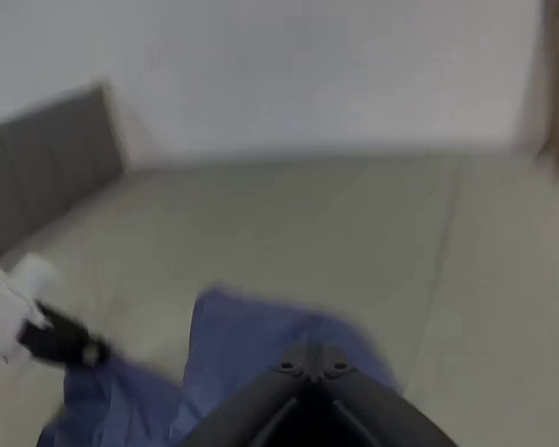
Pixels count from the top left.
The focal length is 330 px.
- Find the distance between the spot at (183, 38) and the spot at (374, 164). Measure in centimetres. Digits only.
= 75.0
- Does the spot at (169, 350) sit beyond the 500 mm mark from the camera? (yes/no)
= No
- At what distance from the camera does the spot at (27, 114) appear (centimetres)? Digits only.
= 82.9
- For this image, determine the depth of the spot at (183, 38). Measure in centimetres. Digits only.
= 98.1
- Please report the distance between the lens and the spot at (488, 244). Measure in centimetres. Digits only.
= 46.2
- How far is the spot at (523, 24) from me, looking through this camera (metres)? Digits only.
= 0.640
